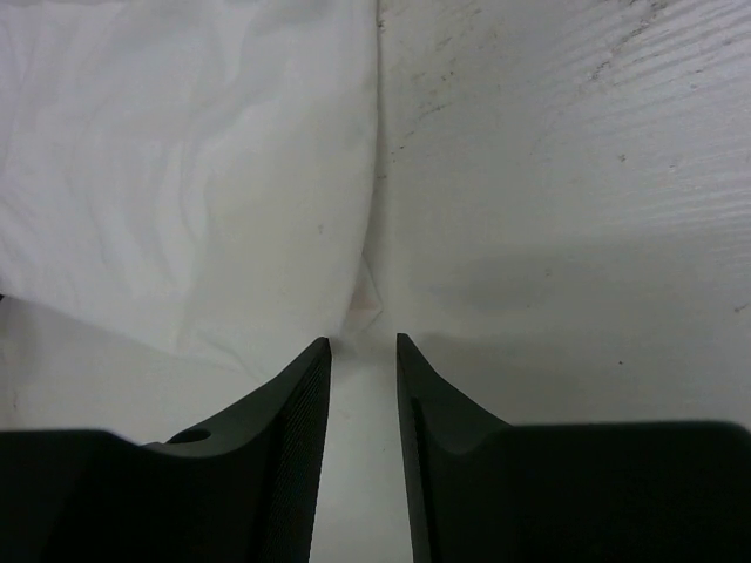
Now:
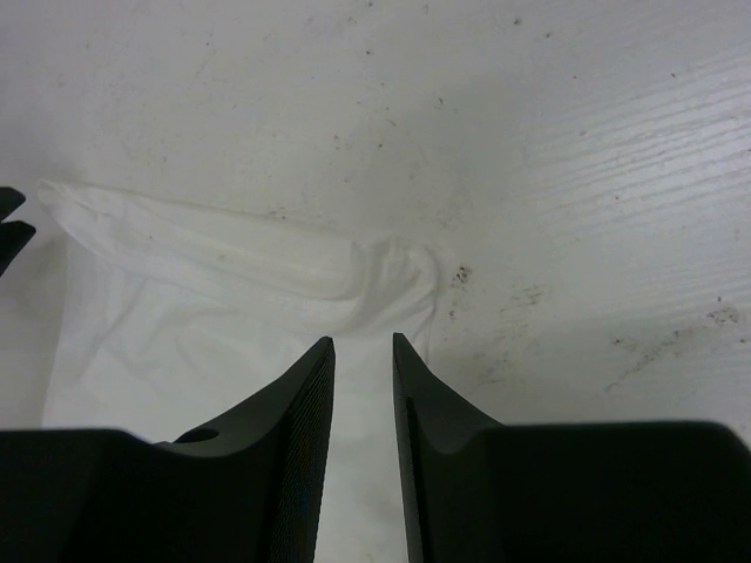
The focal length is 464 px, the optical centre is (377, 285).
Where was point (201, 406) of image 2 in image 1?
[125, 231]
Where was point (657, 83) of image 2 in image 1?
out of view
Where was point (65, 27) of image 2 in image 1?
out of view
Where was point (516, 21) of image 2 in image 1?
out of view
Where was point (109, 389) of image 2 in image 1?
[42, 237]
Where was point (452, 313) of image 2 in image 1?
[381, 22]
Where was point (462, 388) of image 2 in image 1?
[400, 128]
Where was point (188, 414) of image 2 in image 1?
[115, 245]
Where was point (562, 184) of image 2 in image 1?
out of view
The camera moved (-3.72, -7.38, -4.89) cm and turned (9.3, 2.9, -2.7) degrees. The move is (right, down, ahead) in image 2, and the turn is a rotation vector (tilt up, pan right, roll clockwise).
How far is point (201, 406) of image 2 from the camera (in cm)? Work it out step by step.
Match in image 1: (125, 231)
Lens distortion: small
With the camera's turn undone = (125, 231) rotated by (-9.3, -2.9, 2.7) degrees = (97, 293)
Shift in y = 293 - 406 = -113 px
Pixels from centre = 293 - 285 = 8 px
Depth = (focal length × move down - pixels from centre × move ahead) / shift = (464 × (-7.38) - 8 × (-4.89)) / (-113) = (-3424.32 - (-39.12)) / (-113) = -3385.2 / (-113) = 30.0 cm
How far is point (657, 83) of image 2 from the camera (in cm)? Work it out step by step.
Match in image 1: out of view, so can't triangulate
Depth ≈ 16.9 cm
